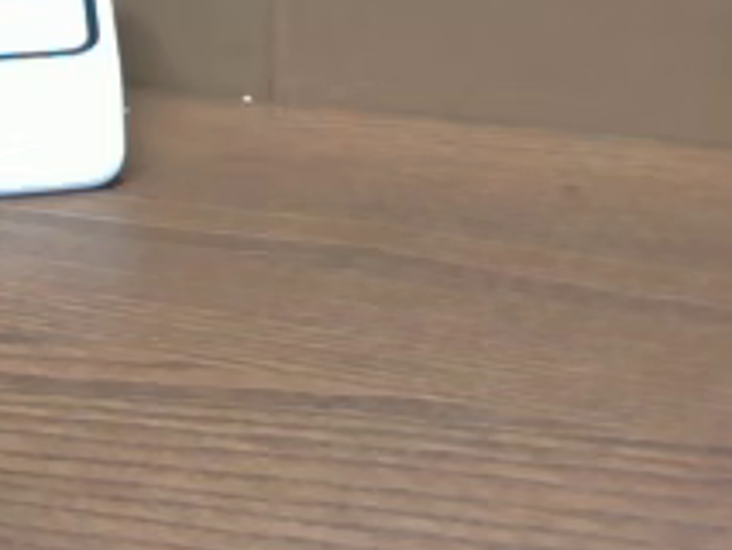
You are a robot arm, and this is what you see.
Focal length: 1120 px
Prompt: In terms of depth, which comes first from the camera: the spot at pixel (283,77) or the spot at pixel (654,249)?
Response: The spot at pixel (654,249).

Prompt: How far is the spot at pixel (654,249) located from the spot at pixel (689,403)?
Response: About 11.4 cm.

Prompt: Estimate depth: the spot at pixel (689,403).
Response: About 42.9 cm.

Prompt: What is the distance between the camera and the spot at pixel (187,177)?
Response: About 56.6 cm.

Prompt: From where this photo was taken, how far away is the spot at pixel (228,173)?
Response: About 57.2 cm.

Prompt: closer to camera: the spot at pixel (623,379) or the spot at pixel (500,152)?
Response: The spot at pixel (623,379).

